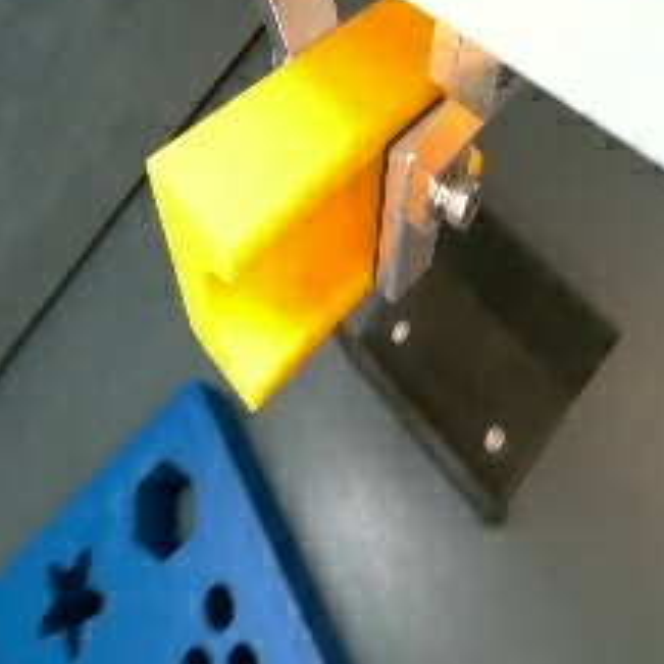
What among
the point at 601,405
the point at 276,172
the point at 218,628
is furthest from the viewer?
the point at 601,405

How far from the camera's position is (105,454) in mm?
354

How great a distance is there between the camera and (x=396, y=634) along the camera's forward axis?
0.284 m

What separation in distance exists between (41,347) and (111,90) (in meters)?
0.167

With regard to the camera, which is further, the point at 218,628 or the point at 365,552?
the point at 365,552

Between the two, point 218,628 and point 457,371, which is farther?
point 457,371

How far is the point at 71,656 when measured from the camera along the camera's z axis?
0.276 metres

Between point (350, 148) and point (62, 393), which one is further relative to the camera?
point (62, 393)

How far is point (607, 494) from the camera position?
27.4cm

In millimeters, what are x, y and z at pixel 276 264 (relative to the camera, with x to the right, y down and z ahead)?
(-15, -14, 130)

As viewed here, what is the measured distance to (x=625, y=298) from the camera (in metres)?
0.294

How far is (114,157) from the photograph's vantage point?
1.256ft

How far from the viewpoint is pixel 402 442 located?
30.7 centimetres

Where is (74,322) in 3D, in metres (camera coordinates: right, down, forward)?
(-0.210, -0.006, 0.387)

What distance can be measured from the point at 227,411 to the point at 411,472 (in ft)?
0.404

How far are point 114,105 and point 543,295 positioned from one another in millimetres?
332

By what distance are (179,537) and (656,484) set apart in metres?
0.292

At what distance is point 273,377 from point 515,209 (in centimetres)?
25.0

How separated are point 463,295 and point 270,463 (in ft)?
0.501

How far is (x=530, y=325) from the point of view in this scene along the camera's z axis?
28.9 cm

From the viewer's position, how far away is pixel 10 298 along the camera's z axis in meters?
0.379

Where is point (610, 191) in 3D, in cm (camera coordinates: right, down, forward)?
(18.2, -6.9, 31.1)

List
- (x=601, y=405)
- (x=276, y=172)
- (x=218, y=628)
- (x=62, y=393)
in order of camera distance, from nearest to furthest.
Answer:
(x=276, y=172), (x=218, y=628), (x=601, y=405), (x=62, y=393)
